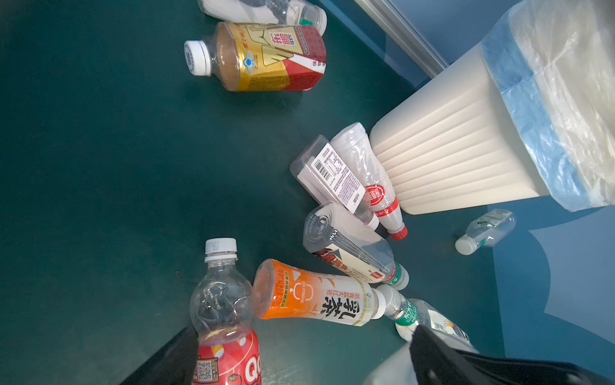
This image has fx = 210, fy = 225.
Q1. From the wrist camera's point of view, how high or low is the orange-brown plastic bottle relative to the gripper's aim? Tell me briefly.
A1. 12 cm up relative to the gripper axis.

Q2. Could you tell me how far to the left or right the orange-brown plastic bottle is from the fingers? Tell me briefly.
A2. For the orange-brown plastic bottle: 5 cm to the left.

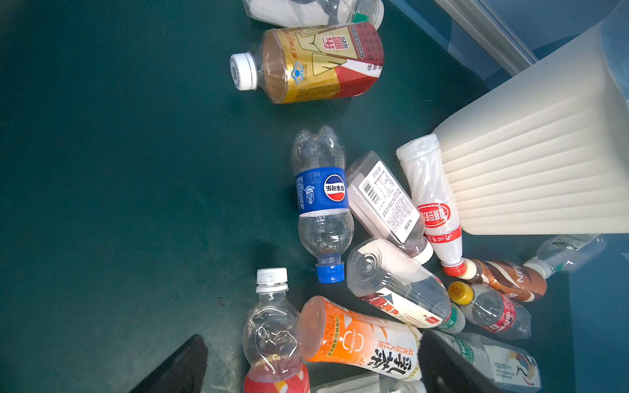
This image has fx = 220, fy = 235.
Q3. From the wrist camera's point of view, how high or low is the cream-white ribbed plastic bin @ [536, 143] relative to the gripper's aim? Tell me briefly.
A3. 4 cm up relative to the gripper axis.

Q4. Could you tell me how far to the left or right the orange bottle @ [324, 62] is from the fingers? Tell me briefly.
A4. For the orange bottle @ [324, 62]: 2 cm to the right.

